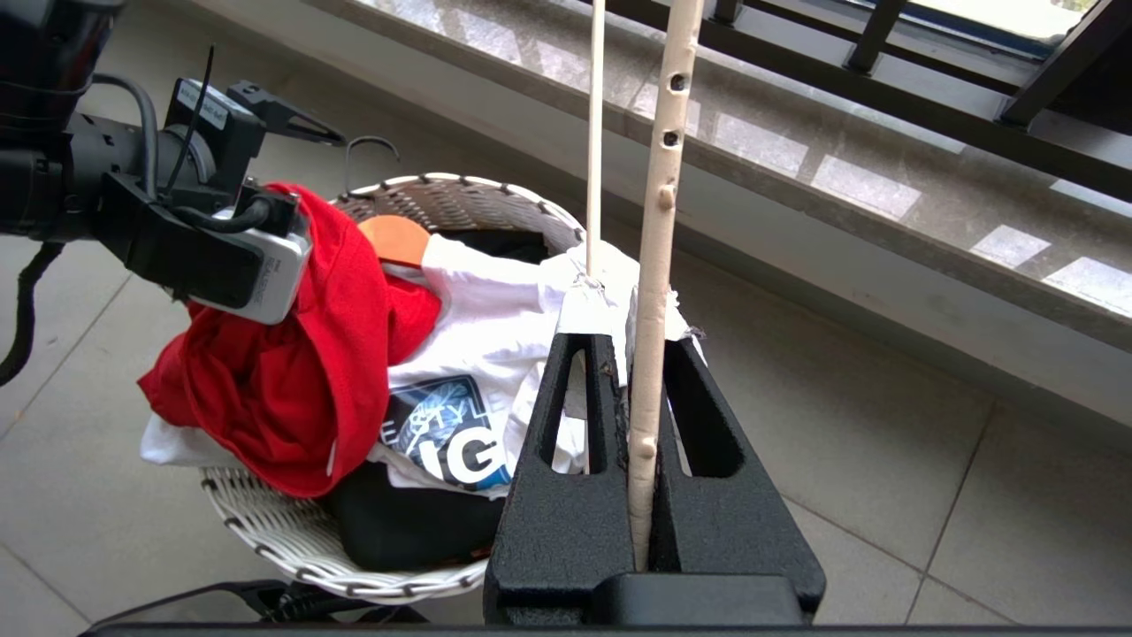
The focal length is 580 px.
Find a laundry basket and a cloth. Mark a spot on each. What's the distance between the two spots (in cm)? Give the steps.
Laundry basket: at (449, 202), depth ≈ 52.4 cm
Cloth: at (277, 386), depth ≈ 40.1 cm
Difference across the image ≈ 18.1 cm
Depth difference = 52.4 − 40.1 = 12.3 cm
Straight-line distance = √(difference across the image² + depth difference²) = √(18.1² + 12.3²) = 21.9 cm
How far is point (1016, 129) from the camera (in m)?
0.45
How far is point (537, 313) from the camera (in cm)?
44.5
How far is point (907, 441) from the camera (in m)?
0.70
